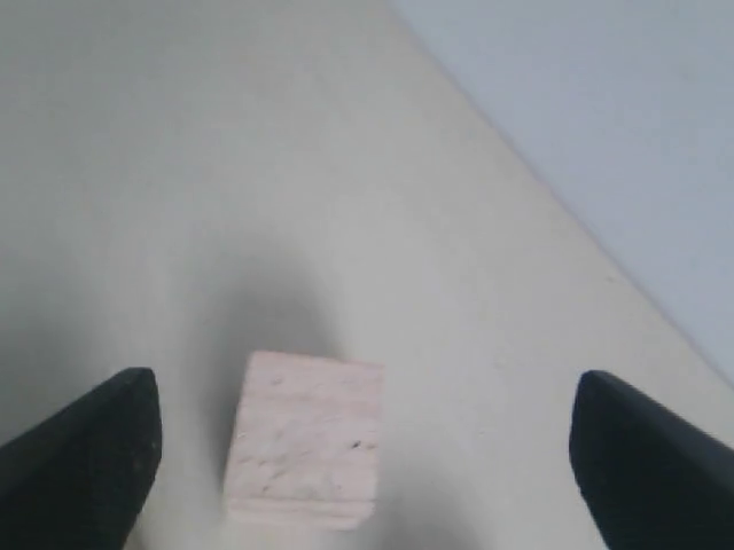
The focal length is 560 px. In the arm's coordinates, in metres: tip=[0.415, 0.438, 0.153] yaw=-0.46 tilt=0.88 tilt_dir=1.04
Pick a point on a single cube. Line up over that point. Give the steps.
Single cube: pixel (304, 453)
Going straight down, the gripper lands at: (329, 484)
Error right in the image ≈ -0.010 m
Error up in the image ≈ 0.012 m
Image right, in the arm's axes = (cos(yaw), sin(yaw)) = (cos(-0.46), sin(-0.46)) = (0.896, -0.444)
Image up, in the arm's axes = (-sin(yaw), cos(yaw)) = (0.444, 0.896)
Move = error right × image right + error up × image up = -0.010 × (0.896, -0.444) + 0.012 × (0.444, 0.896) = (-0.004, 0.015) m
Goal = tip + move = (0.415, 0.438) + (-0.004, 0.015) = (0.411, 0.453) m
Length of the move = √((-0.004)² + 0.015²) = 0.016 m
Lined up already (within 0.02 m)? 0.016 < 0.02, so yes
